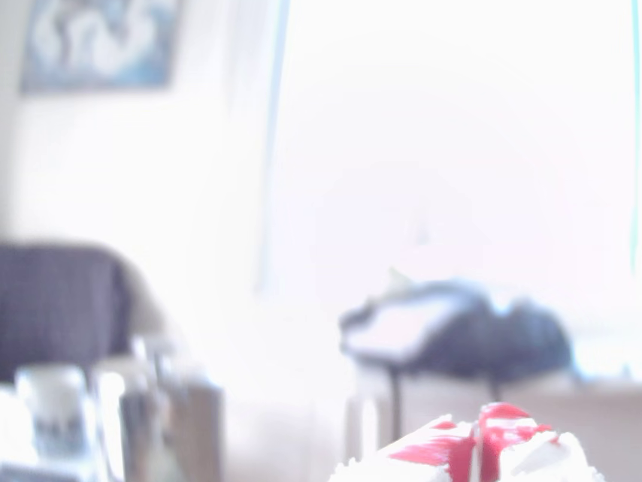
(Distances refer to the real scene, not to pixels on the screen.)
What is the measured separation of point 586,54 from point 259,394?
1194 mm

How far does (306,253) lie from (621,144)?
0.864 m

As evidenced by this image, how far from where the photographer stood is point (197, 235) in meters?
1.701

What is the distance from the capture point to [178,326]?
1702 millimetres

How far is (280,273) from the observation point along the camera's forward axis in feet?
5.681

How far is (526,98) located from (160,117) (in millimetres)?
897

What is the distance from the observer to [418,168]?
1753 millimetres

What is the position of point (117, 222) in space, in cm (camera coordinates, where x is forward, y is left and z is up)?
(168.4, 48.5, 4.8)

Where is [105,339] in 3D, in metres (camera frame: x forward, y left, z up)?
(1.575, 0.488, -0.212)

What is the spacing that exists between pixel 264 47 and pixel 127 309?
0.694 meters

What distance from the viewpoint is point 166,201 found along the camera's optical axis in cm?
169.2

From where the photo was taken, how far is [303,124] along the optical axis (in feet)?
5.659

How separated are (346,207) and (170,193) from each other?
16.46 inches

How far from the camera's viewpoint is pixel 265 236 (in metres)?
1.715

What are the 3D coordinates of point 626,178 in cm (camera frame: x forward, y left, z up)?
(180.2, -79.1, 17.0)

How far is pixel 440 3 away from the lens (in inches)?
68.73

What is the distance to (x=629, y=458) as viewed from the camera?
6.625 ft

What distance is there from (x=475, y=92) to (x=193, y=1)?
73.2 cm
